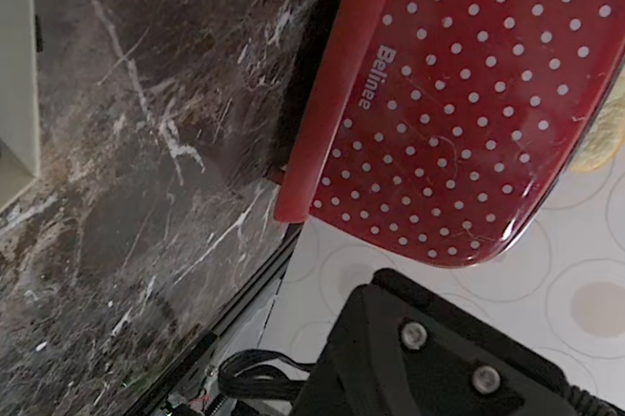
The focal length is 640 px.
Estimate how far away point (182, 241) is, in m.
0.410
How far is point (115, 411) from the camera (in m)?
0.447
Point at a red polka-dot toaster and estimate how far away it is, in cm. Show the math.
Pixel: (489, 4)
Edge pixels: (336, 13), (600, 104)
Size in pixels = √((600 - 336)² + (104 - 13)²) = 279 px
Real size ≈ 17.8 cm
Distance = focal length · real size / size in pixels = 640 · 17.8 / 279 = 40.8 cm
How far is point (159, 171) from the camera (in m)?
0.331
